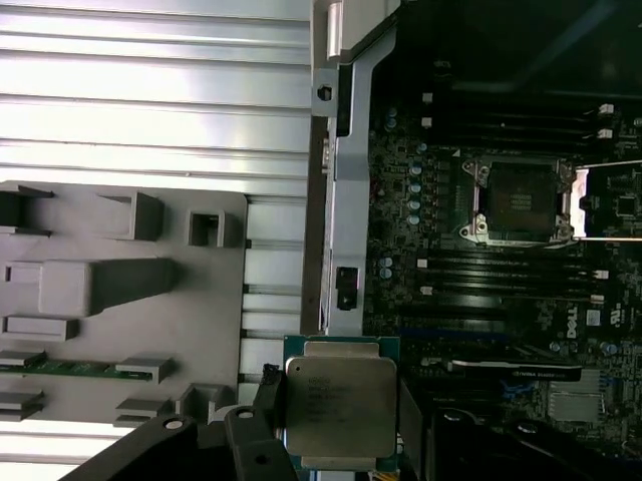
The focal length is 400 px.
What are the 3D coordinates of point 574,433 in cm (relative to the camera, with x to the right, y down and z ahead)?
(21.7, 15.8, 33.4)

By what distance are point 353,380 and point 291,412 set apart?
27mm

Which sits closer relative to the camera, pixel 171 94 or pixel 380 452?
pixel 380 452

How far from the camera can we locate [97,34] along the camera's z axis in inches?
13.95

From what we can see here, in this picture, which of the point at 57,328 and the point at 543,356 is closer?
the point at 543,356

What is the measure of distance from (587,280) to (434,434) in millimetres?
301

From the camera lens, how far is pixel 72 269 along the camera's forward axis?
0.674 feet

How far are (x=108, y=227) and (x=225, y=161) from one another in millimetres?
116

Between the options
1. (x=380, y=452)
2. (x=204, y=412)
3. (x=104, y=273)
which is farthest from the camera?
(x=204, y=412)

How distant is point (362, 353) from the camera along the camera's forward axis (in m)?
0.157

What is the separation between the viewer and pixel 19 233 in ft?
1.021

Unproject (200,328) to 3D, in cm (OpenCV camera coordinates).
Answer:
(-10.4, 7.0, 34.6)

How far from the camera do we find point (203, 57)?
35.4cm

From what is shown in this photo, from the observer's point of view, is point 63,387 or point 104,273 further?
point 63,387

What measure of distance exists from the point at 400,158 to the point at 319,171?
0.069 metres

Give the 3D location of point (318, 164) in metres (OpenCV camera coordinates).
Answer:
(0.000, -0.070, 0.333)

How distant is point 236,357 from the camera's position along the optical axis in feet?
1.135

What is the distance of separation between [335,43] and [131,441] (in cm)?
18.4

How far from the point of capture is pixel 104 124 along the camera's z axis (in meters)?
0.353

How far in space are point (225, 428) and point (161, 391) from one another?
0.902 feet

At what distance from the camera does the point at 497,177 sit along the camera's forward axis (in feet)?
1.089

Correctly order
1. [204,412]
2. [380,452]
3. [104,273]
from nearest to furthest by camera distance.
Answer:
[380,452] < [104,273] < [204,412]

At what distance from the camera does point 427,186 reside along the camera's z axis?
33.3 centimetres
